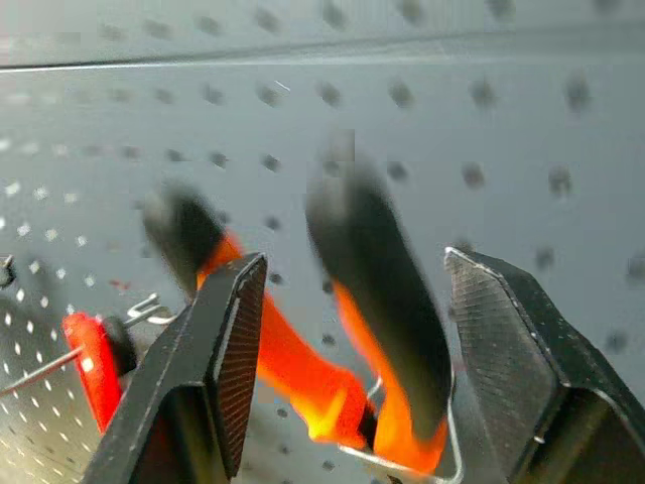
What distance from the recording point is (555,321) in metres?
0.07

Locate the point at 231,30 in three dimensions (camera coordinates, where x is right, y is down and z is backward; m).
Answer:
(-0.031, -0.075, -0.141)

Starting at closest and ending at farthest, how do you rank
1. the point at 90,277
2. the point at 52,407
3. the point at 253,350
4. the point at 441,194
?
the point at 253,350, the point at 441,194, the point at 90,277, the point at 52,407

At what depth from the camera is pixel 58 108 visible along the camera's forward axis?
0.620ft

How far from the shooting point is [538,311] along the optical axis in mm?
69

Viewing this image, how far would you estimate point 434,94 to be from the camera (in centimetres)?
12.2

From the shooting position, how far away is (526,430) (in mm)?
66

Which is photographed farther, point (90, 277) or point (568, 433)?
point (90, 277)

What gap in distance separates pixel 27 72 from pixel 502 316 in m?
0.23

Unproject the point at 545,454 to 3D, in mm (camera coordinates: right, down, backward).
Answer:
(37, 35, -64)

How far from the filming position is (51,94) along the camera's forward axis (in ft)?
0.62

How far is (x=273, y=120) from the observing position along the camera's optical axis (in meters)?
0.14

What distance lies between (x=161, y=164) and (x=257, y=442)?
0.16 m

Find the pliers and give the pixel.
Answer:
[297, 374]

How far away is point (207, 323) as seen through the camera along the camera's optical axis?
6.9cm

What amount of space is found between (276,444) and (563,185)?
184 mm

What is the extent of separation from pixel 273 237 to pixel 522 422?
0.11 m

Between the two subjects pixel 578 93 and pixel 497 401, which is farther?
pixel 578 93
